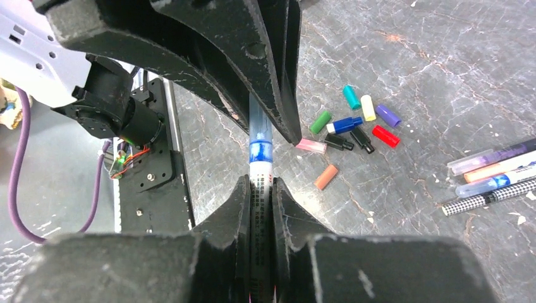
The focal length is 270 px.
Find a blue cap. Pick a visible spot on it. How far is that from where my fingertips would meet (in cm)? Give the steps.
Where the fingertips would meet: at (263, 183), depth: about 15.0 cm
Blue cap: at (352, 99), depth: about 33.6 cm
Forward = object depth - fingertip depth = 33.6 - 15.0 = 18.6 cm
Right of the fingertips: about 10.7 cm
Down from the fingertips: about -8.2 cm
Straight-line distance = sqrt(forward^2 + right^2 + down^2) = sqrt(18.6^2 + 10.7^2 + (-8.2)^2) = 23.0 cm
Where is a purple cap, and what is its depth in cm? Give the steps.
Position in the image: (391, 119)
Opposite edges: (376, 107), (397, 124)
Size in pixels = sqrt((397 - 376)^2 + (124 - 107)^2) = 27 px
Real size: about 3.1 cm
Distance = focal length * real size / size in pixels = 270 * 3.1 / 27 = 31.0 cm
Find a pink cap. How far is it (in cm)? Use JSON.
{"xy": [310, 145], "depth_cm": 33.3}
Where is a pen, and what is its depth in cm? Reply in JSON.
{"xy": [466, 204], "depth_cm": 25.8}
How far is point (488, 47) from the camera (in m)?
0.309
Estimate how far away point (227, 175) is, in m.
0.371
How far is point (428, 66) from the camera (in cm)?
32.5
